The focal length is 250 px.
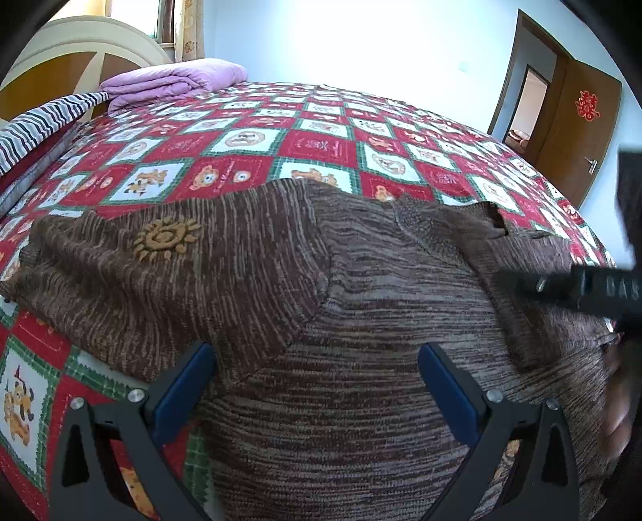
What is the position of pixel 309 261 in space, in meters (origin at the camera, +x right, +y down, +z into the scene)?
(-0.002, -0.007, 0.142)

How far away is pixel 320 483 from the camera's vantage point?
0.073 meters

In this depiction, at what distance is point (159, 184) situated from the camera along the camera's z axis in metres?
0.212

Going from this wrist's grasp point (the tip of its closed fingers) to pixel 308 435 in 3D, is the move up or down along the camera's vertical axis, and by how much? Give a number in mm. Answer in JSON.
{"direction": "down", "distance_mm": 33}

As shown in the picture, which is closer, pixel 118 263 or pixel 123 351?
pixel 123 351

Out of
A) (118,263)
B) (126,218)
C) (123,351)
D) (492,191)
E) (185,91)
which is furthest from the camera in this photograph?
(185,91)

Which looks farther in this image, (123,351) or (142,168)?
(142,168)

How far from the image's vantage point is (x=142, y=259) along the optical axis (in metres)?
0.134

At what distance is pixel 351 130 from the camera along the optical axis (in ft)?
1.193

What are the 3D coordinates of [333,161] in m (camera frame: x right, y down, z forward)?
(0.023, -0.131, 0.267)

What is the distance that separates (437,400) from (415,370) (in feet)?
0.099

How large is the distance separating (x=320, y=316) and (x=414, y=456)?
3.37 inches

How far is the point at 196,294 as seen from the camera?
12.3 cm

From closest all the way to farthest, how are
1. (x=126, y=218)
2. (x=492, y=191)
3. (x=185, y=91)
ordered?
(x=126, y=218) → (x=492, y=191) → (x=185, y=91)

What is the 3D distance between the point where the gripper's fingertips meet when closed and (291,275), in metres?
0.036

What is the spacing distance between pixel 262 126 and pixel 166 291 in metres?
0.305

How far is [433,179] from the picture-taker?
11.55 inches

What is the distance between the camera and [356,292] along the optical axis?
0.445 feet

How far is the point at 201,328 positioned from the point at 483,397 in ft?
0.410

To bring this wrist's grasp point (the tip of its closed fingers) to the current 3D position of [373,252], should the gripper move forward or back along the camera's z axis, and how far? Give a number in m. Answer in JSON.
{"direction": "forward", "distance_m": 0.029}

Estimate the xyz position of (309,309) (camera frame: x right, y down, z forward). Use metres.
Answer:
(-0.002, 0.019, 0.125)

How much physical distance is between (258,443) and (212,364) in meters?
0.040

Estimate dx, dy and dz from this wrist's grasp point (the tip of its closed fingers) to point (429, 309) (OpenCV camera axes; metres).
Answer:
(0.072, -0.012, 0.009)

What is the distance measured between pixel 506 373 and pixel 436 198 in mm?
212

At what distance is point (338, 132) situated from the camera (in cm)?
34.0

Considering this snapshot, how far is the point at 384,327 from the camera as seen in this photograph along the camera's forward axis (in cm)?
12.5
